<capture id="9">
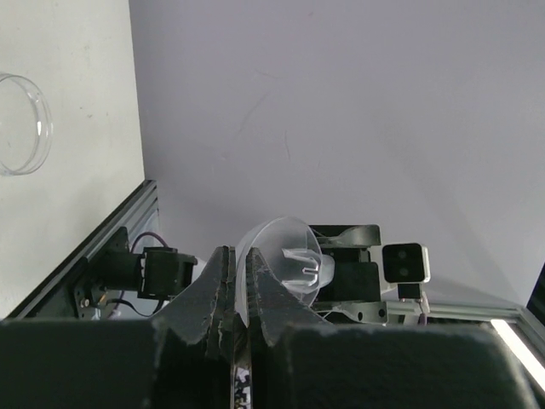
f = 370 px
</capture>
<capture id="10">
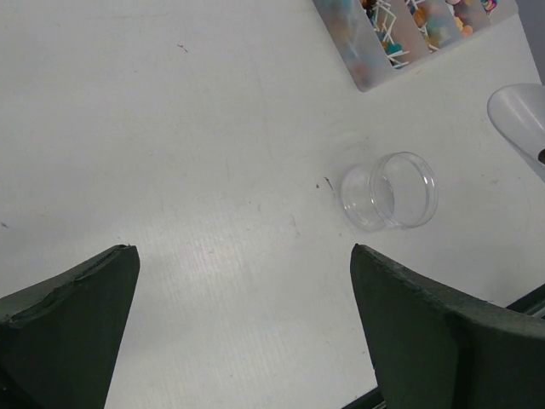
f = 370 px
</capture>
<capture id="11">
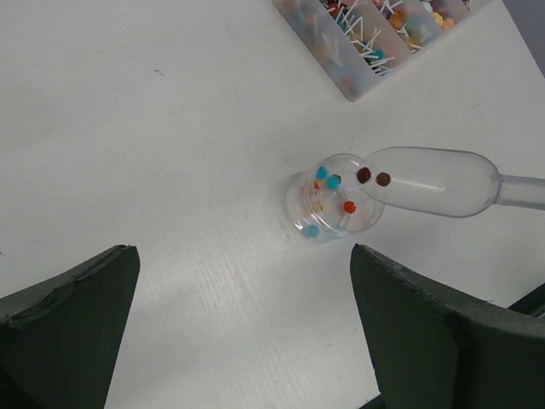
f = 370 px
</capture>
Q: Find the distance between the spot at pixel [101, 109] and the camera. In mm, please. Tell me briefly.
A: The depth of the spot at pixel [101, 109] is 364 mm.
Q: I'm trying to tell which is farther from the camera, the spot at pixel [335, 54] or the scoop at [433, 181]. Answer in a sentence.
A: Between the spot at pixel [335, 54] and the scoop at [433, 181], the one lying at greater depth is the spot at pixel [335, 54].
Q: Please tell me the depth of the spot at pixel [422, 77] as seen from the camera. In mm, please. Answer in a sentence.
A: The z-distance from the camera to the spot at pixel [422, 77] is 536 mm.
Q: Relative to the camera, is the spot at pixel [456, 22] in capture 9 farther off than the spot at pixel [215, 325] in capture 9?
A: yes
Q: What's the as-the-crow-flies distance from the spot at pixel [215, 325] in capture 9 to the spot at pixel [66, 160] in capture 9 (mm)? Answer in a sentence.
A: From the spot at pixel [215, 325] in capture 9 to the spot at pixel [66, 160] in capture 9 it is 493 mm.
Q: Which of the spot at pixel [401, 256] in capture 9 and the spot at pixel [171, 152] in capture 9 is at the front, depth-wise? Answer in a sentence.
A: Of the spot at pixel [401, 256] in capture 9 and the spot at pixel [171, 152] in capture 9, the one in front from the camera's view is the spot at pixel [401, 256] in capture 9.
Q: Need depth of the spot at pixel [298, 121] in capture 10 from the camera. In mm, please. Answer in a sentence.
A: Relative to the camera, the spot at pixel [298, 121] in capture 10 sits at a depth of 423 mm.
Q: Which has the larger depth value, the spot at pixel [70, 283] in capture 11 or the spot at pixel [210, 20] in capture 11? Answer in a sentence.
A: Comparing how far the spot at pixel [70, 283] in capture 11 and the spot at pixel [210, 20] in capture 11 are from the camera, the farther is the spot at pixel [210, 20] in capture 11.
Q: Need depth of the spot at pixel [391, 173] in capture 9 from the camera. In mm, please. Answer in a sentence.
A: Relative to the camera, the spot at pixel [391, 173] in capture 9 sits at a depth of 841 mm.
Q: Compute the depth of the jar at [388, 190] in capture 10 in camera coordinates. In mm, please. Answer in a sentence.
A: The estimated depth of the jar at [388, 190] in capture 10 from the camera is 465 mm.
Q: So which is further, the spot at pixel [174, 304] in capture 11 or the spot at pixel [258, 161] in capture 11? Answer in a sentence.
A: Of the spot at pixel [174, 304] in capture 11 and the spot at pixel [258, 161] in capture 11, the camera is farther from the spot at pixel [258, 161] in capture 11.
